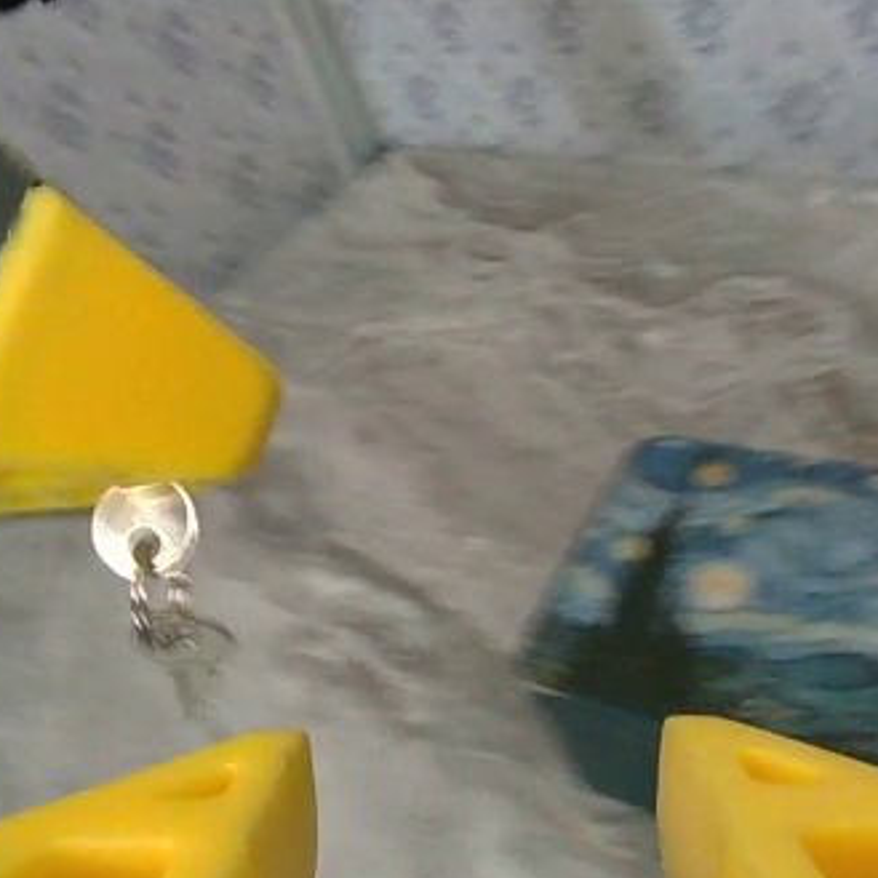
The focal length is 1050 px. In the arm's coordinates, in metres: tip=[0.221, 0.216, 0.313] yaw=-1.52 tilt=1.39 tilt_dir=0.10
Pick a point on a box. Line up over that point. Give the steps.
Box: at (820, 620)
Spot straight below the gripper: below the picture
Error right in the picture ≈ 0.052 m
Error up in the picture ≈ 0.182 m
Picture right, in the arm's axes = (cos(yaw), sin(yaw)) = (cos(-1.52), sin(-1.52)) = (0.051, -0.999)
Picture up, in the arm's axes = (-sin(yaw), cos(yaw)) = (0.999, 0.051)
Move = error right × picture right + error up × picture up = 0.052 × (0.051, -0.999) + 0.182 × (0.999, 0.051) = (0.184, -0.043) m
Goal = tip + move = (0.221, 0.216) + (0.184, -0.043) = (0.405, 0.173) m
Length of the move = √(0.184² + (-0.043)²) = 0.189 m
Already lined up (within 0.02 m)? 0.189 ≥ 0.02, so no
